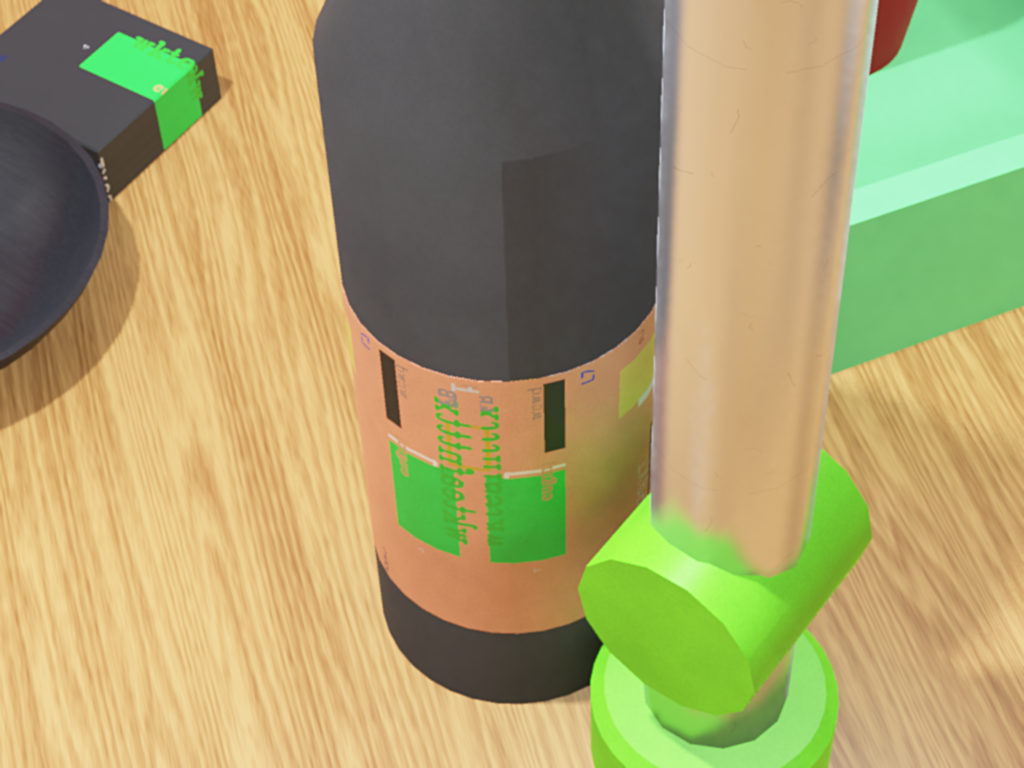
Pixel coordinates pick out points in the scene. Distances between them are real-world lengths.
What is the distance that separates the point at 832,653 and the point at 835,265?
230mm

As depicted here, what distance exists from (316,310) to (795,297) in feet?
1.088

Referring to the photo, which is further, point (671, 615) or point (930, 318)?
point (930, 318)

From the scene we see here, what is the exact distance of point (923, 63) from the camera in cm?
83.6

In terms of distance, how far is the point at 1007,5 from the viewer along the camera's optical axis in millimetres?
858

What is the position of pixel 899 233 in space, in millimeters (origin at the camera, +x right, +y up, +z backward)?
(129, 50, -692)

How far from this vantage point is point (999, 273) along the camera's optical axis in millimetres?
733

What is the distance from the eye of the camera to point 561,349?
0.527 metres

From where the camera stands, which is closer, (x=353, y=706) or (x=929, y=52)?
(x=353, y=706)

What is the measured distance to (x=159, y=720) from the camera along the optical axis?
0.650 metres

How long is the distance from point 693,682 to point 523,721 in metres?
0.104

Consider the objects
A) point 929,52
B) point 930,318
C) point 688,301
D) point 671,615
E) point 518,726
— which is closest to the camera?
point 688,301

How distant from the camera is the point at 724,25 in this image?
1.317ft

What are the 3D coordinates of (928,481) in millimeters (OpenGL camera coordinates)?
(140, -33, -703)

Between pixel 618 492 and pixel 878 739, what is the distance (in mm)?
125

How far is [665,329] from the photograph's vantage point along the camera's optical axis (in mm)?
482

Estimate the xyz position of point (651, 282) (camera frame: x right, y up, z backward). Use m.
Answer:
(0.036, 0.026, -0.538)

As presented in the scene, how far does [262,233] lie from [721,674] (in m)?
0.314

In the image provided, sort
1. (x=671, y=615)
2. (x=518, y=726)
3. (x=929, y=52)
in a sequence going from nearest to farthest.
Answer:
(x=671, y=615) < (x=518, y=726) < (x=929, y=52)

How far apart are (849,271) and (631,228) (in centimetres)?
20.3

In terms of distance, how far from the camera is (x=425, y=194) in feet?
1.595

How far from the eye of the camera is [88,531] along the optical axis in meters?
0.698

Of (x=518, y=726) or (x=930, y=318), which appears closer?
(x=518, y=726)
